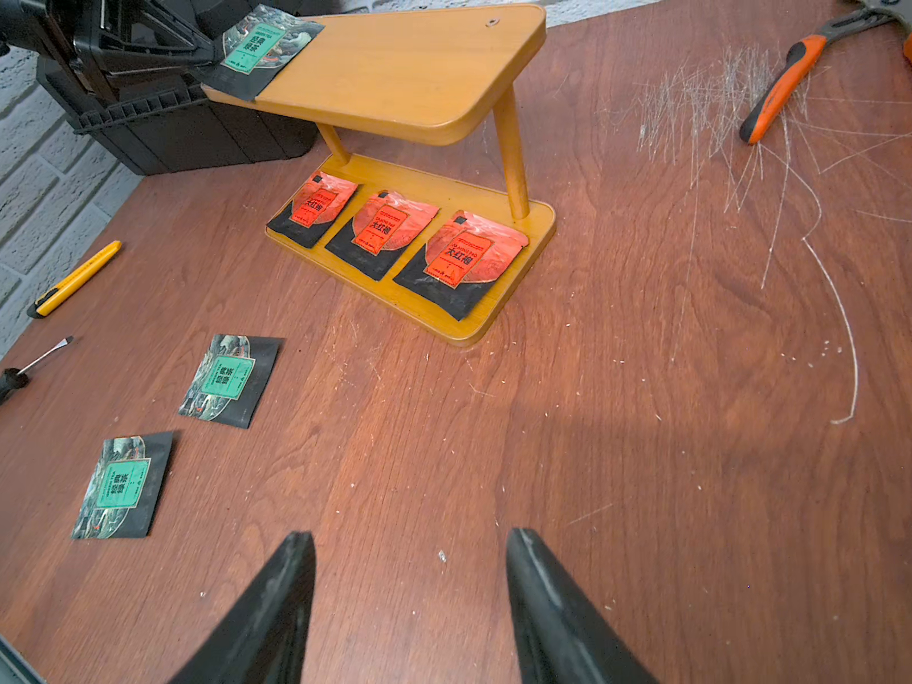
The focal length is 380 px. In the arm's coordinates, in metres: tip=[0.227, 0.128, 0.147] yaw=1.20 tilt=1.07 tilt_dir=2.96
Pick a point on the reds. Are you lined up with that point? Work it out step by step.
Reds: pixel (381, 228)
Where the gripper would land if it went straight down: (497, 582)
Gap right in the picture ~ -0.078 m
Gap up in the picture ~ 0.270 m
Picture right, in the arm's axes = (cos(yaw), sin(yaw)) = (cos(1.20), sin(1.20)) = (0.362, 0.932)
Picture up, in the arm's axes = (-sin(yaw), cos(yaw)) = (-0.932, 0.362)
Move = gap right * picture right + gap up * picture up = -0.078 * (0.362, 0.932) + 0.270 * (-0.932, 0.362) = (-0.280, 0.025) m
Target = tip + move = (0.227, 0.128) + (-0.280, 0.025) = (-0.053, 0.153) m
Length of the move = sqrt((-0.280)**2 + 0.025**2) = 0.281 m
Lined up (within 0.02 m)? 0.281 >= 0.02, so no
